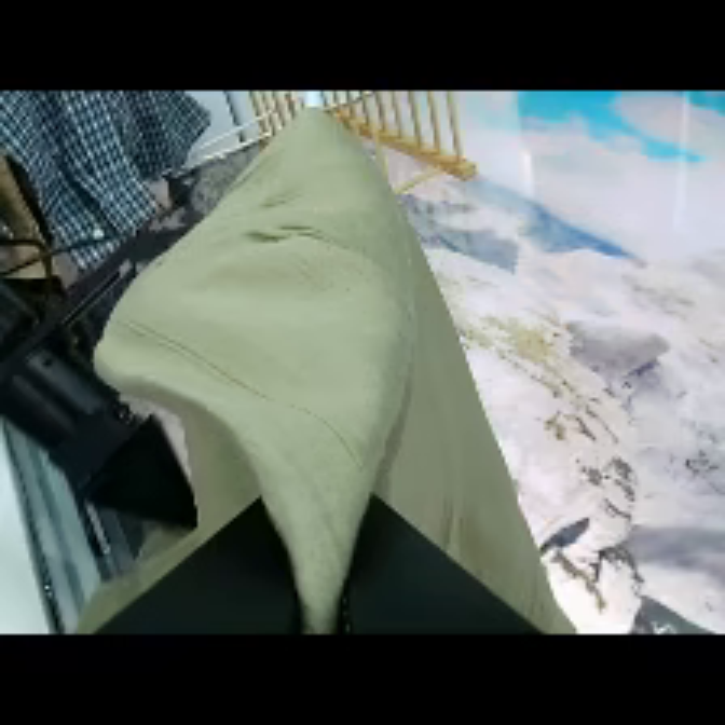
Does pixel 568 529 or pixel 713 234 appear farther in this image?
pixel 713 234

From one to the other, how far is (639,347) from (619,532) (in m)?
0.190

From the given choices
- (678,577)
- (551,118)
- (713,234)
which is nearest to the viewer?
(678,577)

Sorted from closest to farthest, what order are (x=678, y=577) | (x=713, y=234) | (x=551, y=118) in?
(x=678, y=577) < (x=713, y=234) < (x=551, y=118)

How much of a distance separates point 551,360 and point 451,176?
367mm

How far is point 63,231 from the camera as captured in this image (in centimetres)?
91.1

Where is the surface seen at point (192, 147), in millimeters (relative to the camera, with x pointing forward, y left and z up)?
(1086, 178, 374)

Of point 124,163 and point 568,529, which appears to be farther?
point 124,163

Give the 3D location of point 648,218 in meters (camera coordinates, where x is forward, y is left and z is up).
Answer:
(0.741, -0.333, 0.183)

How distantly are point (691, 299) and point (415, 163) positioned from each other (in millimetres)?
414

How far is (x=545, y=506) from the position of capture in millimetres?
515

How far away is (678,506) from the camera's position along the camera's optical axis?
48.8 cm

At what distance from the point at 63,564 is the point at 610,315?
0.500 meters

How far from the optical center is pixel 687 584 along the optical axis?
448 mm

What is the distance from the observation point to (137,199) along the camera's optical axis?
3.071 ft

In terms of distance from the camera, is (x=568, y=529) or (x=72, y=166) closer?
(x=568, y=529)

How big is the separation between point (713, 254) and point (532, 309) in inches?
6.57

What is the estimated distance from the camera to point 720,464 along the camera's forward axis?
505 millimetres

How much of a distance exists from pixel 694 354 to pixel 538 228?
24.7 centimetres

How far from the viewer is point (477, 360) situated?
2.116 feet

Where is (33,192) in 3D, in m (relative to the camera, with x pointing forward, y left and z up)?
(0.850, 0.320, 0.240)

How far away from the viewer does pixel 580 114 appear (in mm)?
951

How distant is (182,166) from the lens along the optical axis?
108.9 centimetres
